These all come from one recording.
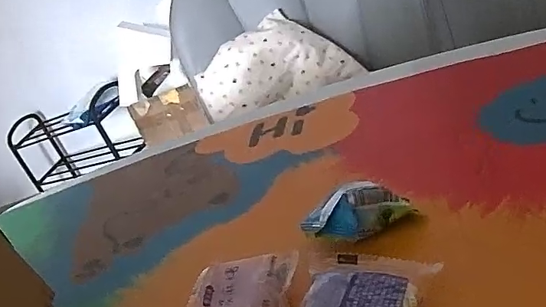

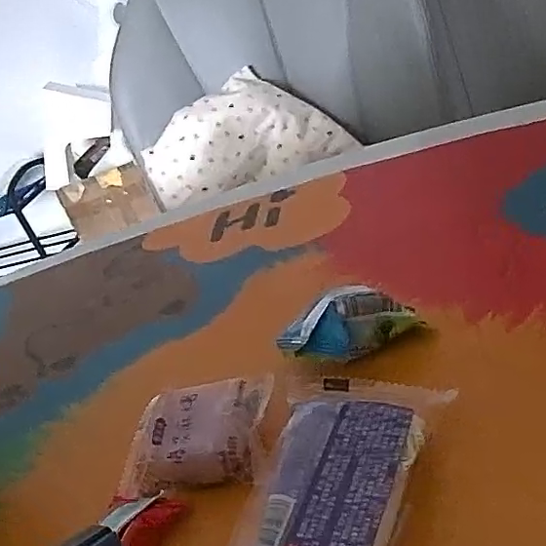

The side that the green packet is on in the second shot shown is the right.
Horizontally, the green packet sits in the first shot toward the right.
